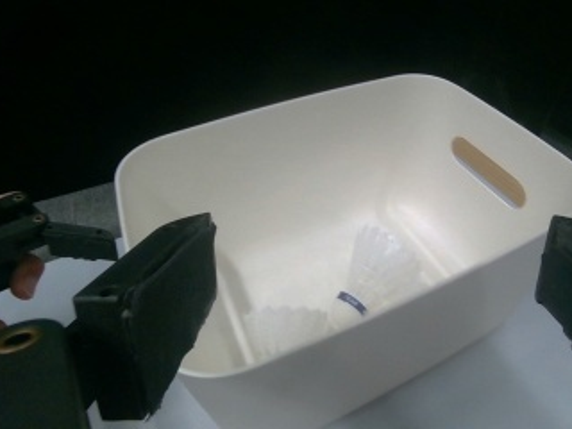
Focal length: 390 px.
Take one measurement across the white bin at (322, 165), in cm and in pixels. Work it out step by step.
Real span ≈ 21.8 cm
Edge pixels: (309, 96), (423, 370)
Span in pixels = √((423 − 309)² + (370 − 96)²) = 297 px
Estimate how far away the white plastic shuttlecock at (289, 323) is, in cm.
31.7
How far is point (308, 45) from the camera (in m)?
1.241
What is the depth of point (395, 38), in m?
1.365
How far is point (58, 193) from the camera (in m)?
1.212
